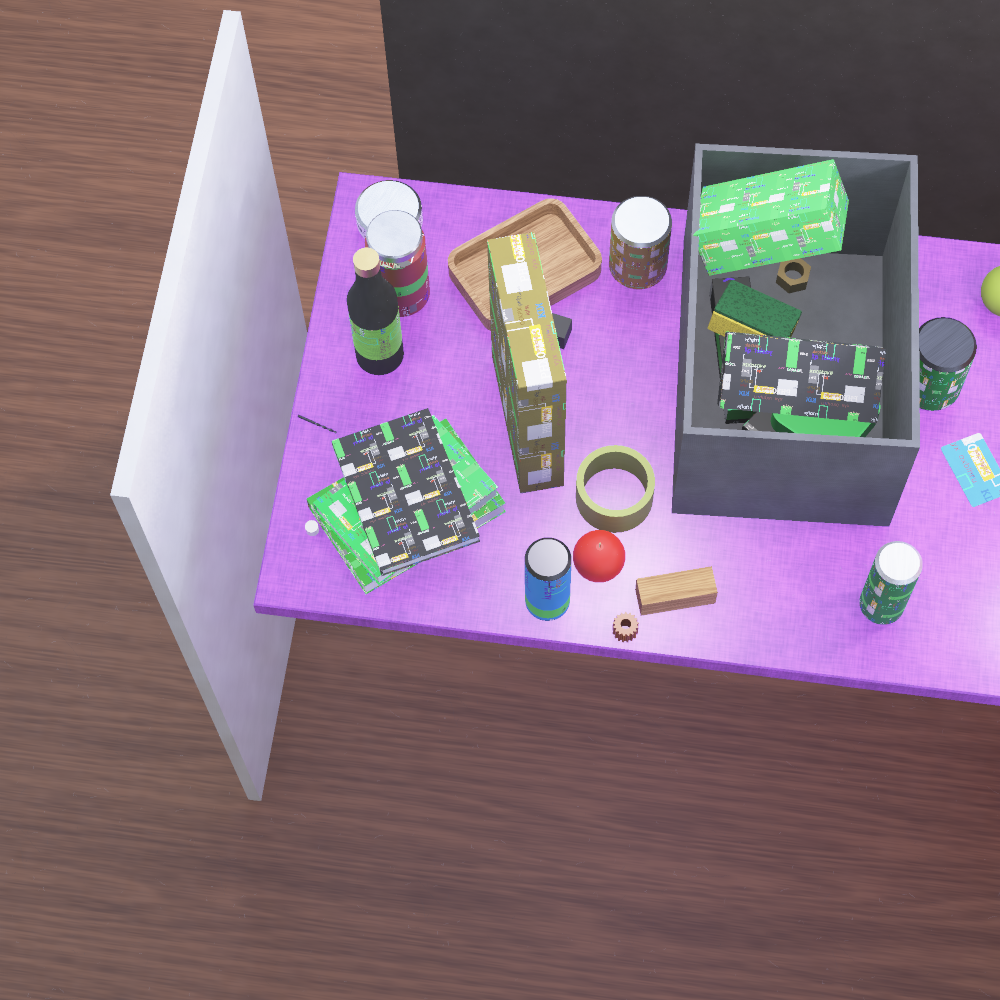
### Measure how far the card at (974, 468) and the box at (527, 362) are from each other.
Close to 0.61 metres.

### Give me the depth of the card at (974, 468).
Roughly 2.54 metres from the viewpoint.

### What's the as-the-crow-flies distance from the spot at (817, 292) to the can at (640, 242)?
Just about 0.25 metres.

